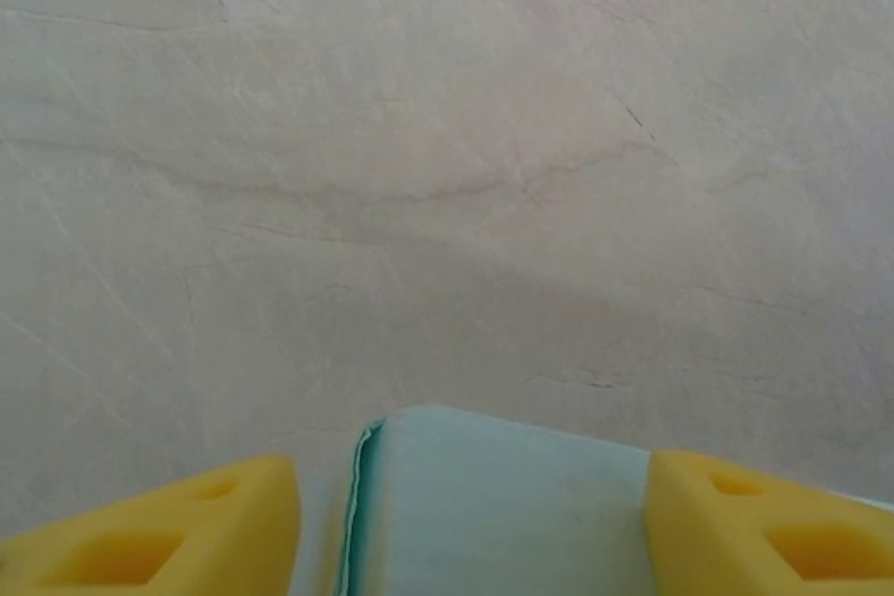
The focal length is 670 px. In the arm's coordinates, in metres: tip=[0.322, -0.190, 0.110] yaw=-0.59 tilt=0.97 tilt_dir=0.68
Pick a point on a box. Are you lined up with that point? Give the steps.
Box: at (490, 511)
Spot straight below the gripper: (468, 491)
Error right in the picture ≈ 0.002 m
Error up in the picture ≈ -0.002 m
Picture right, in the arm's axes = (cos(yaw), sin(yaw)) = (cos(-0.59), sin(-0.59)) = (0.831, -0.556)
Picture up, in the arm's axes = (-sin(yaw), cos(yaw)) = (0.556, 0.831)
Move = error right × picture right + error up × picture up = 0.002 × (0.831, -0.556) + (-0.002) × (0.556, 0.831) = (0.001, -0.003) m
New position = tip + move = (0.322, -0.190) + (0.001, -0.003) = (0.323, -0.193) m
Length of the move = √(0.001² + (-0.003)²) = 0.003 m
Lined up (within 0.02 m)? 0.003 < 0.02, so yes
